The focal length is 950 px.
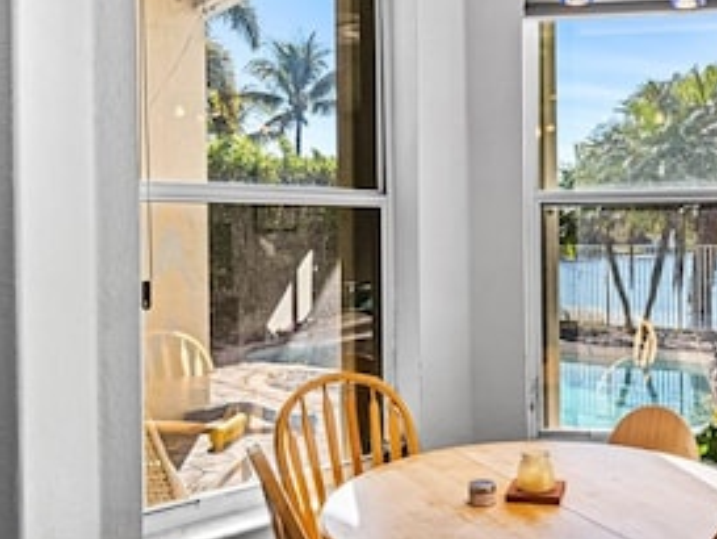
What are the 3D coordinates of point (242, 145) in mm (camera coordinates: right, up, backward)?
(-318, 351, -2730)

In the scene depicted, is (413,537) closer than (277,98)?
Yes

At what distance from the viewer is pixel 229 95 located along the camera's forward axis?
270 centimetres

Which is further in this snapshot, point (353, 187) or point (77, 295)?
point (353, 187)

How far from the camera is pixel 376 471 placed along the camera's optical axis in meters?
2.38

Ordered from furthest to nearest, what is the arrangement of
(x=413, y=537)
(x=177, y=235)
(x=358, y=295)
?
(x=358, y=295), (x=177, y=235), (x=413, y=537)

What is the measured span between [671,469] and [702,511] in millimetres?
332

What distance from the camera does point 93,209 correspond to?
2.23 metres

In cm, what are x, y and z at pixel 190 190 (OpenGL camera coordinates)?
(-43, 21, -256)

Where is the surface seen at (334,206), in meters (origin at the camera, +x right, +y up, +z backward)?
(-0.07, 0.20, -2.95)

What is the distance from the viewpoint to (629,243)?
3.21 m

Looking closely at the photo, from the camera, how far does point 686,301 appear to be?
10.4ft

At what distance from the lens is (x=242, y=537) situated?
2567 millimetres

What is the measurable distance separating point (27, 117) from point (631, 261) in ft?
6.71

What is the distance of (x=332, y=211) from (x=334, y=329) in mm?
369

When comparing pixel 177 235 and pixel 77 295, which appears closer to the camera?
pixel 77 295

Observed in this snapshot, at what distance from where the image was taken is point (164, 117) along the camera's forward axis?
2541 mm

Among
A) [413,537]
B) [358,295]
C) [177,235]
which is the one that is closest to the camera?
[413,537]

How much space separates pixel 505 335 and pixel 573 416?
1.31ft

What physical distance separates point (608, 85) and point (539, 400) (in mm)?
1118

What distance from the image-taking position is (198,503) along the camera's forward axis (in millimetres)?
2585

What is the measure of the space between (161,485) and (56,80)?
1083 mm

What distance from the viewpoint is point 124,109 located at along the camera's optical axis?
232 cm
